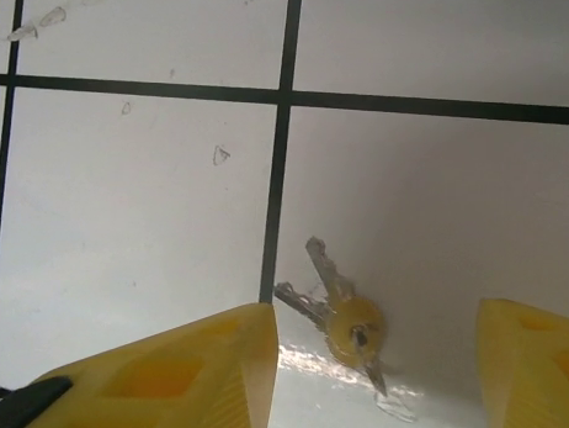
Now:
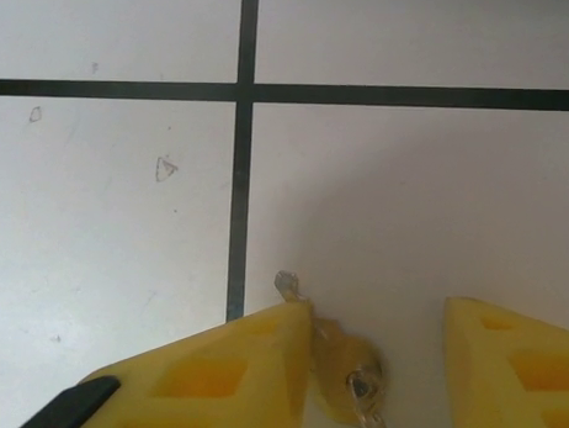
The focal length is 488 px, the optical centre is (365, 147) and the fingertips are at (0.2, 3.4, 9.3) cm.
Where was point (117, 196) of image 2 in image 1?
[183, 175]
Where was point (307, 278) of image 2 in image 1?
[329, 246]
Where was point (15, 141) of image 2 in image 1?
[109, 128]
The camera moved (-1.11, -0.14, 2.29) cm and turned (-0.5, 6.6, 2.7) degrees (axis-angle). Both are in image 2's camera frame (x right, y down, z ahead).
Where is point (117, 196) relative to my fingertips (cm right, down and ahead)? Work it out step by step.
Match in image 1: (183, 175)
Lens distortion: small
With the camera's turn undone = (183, 175) rotated by (0.5, -6.6, -2.7) degrees = (117, 182)
Disparity in y = 182 - 196 = -14 px
Pixels from centre = 182 - 147 = 35 px
Depth = (focal length * move down - pixels from centre * move ahead) / disparity = (488 * (-0.14) - 35 * 2.29) / (-14) = (-68.32 - 80.15) / (-14) = -148.47 / (-14) = 10.6 cm
Right of the camera = (x - centre x) * depth / focal length = (117 - 365) * 10.6 / 488 = -5.4 cm
Down from the camera = (y - centre y) * depth / focal length = (196 - 147) * 10.6 / 488 = 1.1 cm
From the fingertips = (right, down, depth) - fingertips = (-5.4, 1.1, 10.6) - (0.2, 3.4, 9.3) = (-5.6, -2.3, 1.3) cm
Would closing now pinch that exact spot? no
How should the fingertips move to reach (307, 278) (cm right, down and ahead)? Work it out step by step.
Match in image 1: (329, 246)
Lens distortion: small
With the camera's turn undone = (329, 246) rotated by (0.5, -6.6, -2.7) degrees = (277, 246)
Disparity in y = 246 - 278 = -32 px
Pixels from centre = 246 - 147 = 99 px
Depth = (focal length * move down - pixels from centre * move ahead) / disparity = (488 * (-0.14) - 99 * 2.29) / (-32) = (-68.32 - 226.71) / (-32) = -295.03 / (-32) = 9.2 cm
Right of the camera = (x - centre x) * depth / focal length = (307 - 365) * 9.2 / 488 = -1.1 cm
Down from the camera = (y - centre y) * depth / focal length = (278 - 147) * 9.2 / 488 = 2.5 cm
From the fingertips = (right, down, depth) - fingertips = (-1.1, 2.5, 9.2) - (0.2, 3.4, 9.3) = (-1.3, -0.9, -0.1) cm
Would closing now pinch that exact spot? yes
